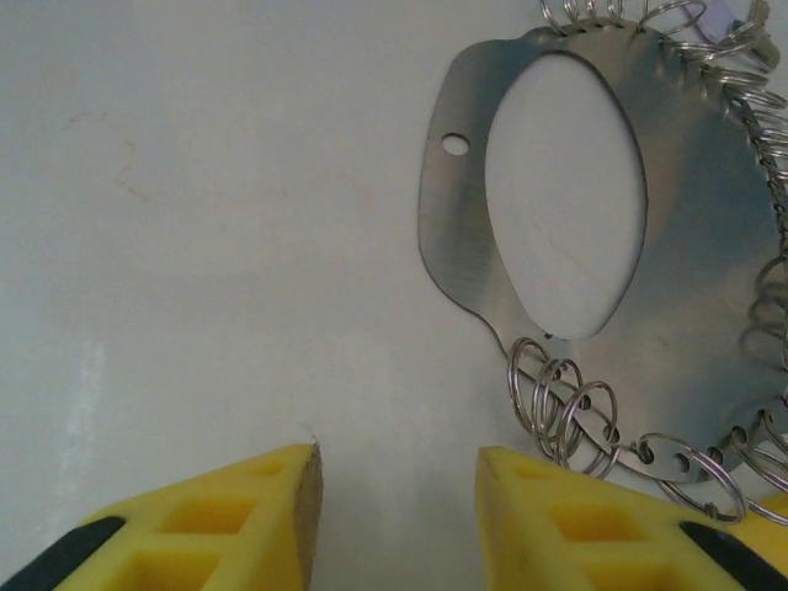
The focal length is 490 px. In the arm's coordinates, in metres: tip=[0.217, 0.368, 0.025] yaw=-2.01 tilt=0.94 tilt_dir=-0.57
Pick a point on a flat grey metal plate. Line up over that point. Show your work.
Flat grey metal plate: pixel (458, 234)
Going straight down, the gripper lands at: (386, 476)
Error right in the picture ≈ 0.020 m
Error up in the picture ≈ 0.065 m
Picture right, in the arm's axes = (cos(yaw), sin(yaw)) = (cos(-2.01), sin(-2.01)) = (-0.425, -0.905)
Picture up, in the arm's axes = (-sin(yaw), cos(yaw)) = (0.905, -0.425)
Move = error right · picture right + error up · picture up = 0.020 · (-0.425, -0.905) + 0.065 · (0.905, -0.425) = (0.050, -0.046) m
Goal = tip + move = (0.217, 0.368) + (0.050, -0.046) = (0.267, 0.322) m
Distance to move = √(0.050² + (-0.046)²) = 0.068 m
Already lined up (within 0.02 m)? 0.068 ≥ 0.02, so no
